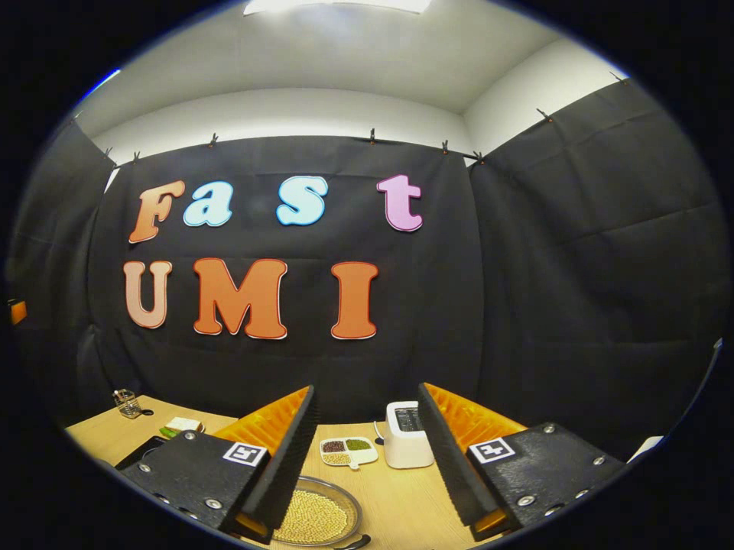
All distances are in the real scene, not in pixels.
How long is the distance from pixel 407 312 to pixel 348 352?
275 millimetres

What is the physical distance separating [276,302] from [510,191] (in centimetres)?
112.1

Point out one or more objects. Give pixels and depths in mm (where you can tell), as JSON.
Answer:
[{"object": "white appliance", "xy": [407, 444], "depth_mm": 417}, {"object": "glass jar", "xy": [126, 402]}, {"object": "sectioned dish", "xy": [348, 450], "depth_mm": 511}, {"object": "pot", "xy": [321, 516]}]

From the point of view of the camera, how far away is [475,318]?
0.917m

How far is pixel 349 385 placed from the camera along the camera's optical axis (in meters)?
0.810

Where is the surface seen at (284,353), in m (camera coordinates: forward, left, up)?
(0.790, 0.290, -0.313)

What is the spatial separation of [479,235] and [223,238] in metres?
1.069

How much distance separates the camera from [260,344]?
76.9 centimetres

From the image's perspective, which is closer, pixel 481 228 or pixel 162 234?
pixel 162 234

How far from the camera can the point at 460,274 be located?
3.119 feet

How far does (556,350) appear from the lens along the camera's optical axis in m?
0.600

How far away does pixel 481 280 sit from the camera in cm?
95.8

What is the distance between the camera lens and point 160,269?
679 millimetres

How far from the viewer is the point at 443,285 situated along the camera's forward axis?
93.3 centimetres

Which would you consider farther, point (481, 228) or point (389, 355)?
point (481, 228)

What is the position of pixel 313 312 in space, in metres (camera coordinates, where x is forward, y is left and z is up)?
(0.836, 0.186, -0.150)

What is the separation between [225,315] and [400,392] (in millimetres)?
719
